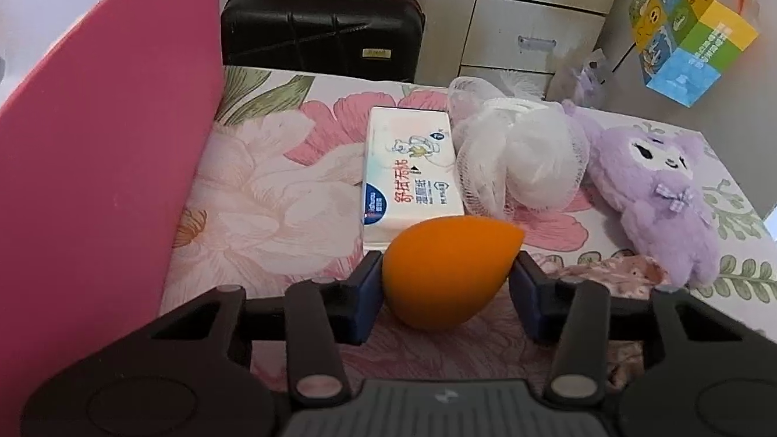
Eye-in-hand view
The way the colourful bag at (689, 38) must go, vertically in the frame, to land at the orange soft ball is down.
In this shot, the vertical image direction of the purple plush with respect to the colourful bag at (689, 38) is down.
Left/right direction to push the orange soft ball to the purple plush: right.
Moving the orange soft ball over to the colourful bag at (689, 38) requires a horizontal shift in the frame to the right.
toward the orange soft ball, the camera-relative depth direction for the colourful bag at (689, 38): closer
Judged by distance to the camera, the purple plush versus the orange soft ball is farther.
